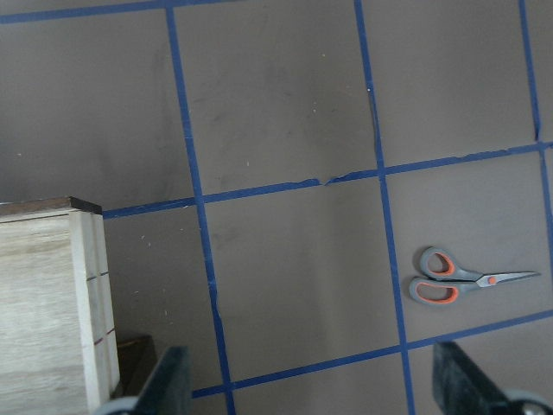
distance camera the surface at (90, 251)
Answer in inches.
13.2 in
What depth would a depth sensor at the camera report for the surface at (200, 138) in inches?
19.3 in
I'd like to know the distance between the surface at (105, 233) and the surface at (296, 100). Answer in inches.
11.2 in
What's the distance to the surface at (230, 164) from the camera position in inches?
19.6 in
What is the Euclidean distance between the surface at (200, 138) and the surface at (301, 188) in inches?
5.5 in
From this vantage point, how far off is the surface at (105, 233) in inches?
18.8 in
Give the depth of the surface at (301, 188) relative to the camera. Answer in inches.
20.2 in
